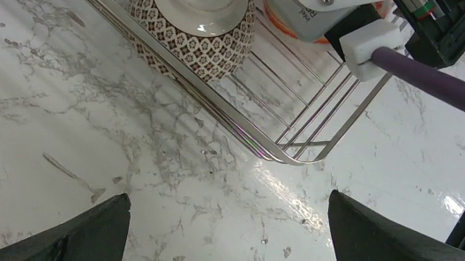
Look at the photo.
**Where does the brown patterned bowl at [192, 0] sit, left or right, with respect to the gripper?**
left

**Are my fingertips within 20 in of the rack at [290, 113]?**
yes

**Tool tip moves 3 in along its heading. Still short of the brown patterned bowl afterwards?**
yes

